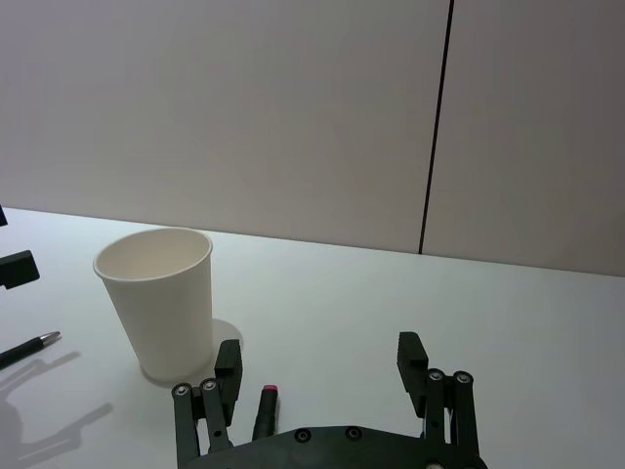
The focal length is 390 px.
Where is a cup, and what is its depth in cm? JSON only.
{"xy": [161, 298], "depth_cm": 27.8}
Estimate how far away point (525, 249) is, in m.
0.475
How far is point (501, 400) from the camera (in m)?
0.326
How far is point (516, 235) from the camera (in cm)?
47.0
